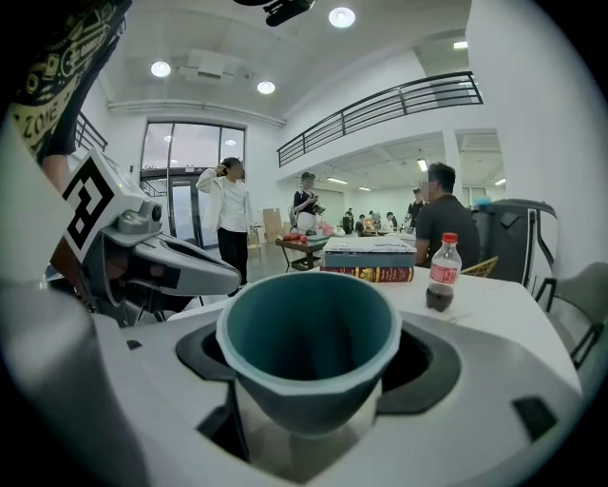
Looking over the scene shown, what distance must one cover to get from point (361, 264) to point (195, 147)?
5.963 metres

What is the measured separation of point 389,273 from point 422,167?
441.8 centimetres

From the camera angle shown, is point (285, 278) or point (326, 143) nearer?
point (285, 278)

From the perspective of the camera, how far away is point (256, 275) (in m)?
2.411

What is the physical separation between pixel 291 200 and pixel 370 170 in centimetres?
337.6

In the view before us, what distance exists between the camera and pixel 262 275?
2.421 m

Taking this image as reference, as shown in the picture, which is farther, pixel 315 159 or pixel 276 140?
pixel 276 140

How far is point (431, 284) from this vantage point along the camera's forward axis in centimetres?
23.4

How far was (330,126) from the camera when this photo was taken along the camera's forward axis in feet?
11.039

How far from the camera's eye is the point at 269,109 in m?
4.208

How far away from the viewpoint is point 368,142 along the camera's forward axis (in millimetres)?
2583

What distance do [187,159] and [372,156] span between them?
5.615 metres

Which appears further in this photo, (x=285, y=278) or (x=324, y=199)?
(x=324, y=199)

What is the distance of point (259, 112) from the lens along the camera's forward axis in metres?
4.189

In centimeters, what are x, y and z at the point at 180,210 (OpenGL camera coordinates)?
(-407.5, 91.9, -359.8)

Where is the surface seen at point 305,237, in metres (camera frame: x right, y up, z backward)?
(-0.036, 0.026, -1.496)

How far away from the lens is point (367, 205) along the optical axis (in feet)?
22.363

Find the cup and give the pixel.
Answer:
[309, 334]
